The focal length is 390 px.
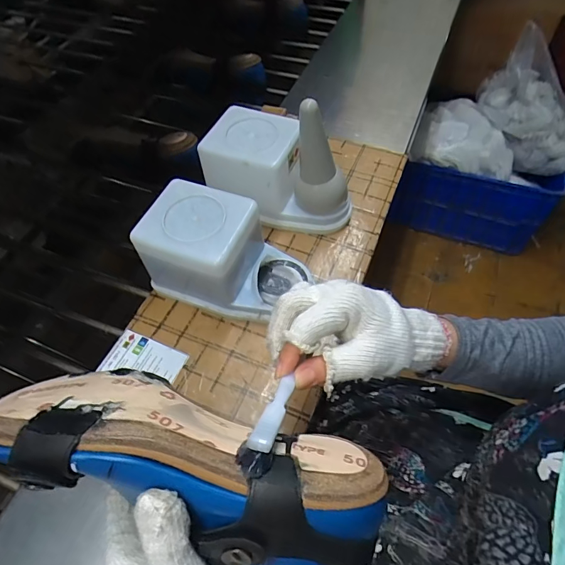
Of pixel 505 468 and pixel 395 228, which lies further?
pixel 395 228

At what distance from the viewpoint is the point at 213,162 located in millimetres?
482

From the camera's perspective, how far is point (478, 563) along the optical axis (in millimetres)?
193

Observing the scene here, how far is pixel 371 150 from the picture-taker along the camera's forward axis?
61.3 cm

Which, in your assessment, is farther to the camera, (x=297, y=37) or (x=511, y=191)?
(x=511, y=191)

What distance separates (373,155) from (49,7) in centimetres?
106.7

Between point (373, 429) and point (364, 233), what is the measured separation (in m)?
0.245

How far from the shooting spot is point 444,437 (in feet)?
1.282

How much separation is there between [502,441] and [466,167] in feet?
4.135

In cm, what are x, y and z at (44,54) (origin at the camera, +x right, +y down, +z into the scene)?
(-71.7, -68.6, 118.0)

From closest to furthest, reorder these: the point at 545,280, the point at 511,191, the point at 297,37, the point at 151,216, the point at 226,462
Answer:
the point at 226,462
the point at 151,216
the point at 297,37
the point at 511,191
the point at 545,280

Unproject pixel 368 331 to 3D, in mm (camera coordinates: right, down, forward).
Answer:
(63, 36, 287)

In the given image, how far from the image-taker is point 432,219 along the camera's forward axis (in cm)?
149.7

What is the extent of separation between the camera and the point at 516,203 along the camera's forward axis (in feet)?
4.329

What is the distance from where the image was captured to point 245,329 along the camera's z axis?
0.451m

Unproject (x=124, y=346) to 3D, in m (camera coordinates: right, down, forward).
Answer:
(-0.179, 0.073, 0.443)

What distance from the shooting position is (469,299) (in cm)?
143.6

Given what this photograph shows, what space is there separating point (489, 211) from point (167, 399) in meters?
1.437

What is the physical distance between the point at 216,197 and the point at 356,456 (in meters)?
0.295

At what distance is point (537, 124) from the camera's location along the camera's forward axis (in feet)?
3.907

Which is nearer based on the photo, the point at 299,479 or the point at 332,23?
the point at 299,479

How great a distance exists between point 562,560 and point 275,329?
19.6 cm

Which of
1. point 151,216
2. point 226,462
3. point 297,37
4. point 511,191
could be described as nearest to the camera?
point 226,462
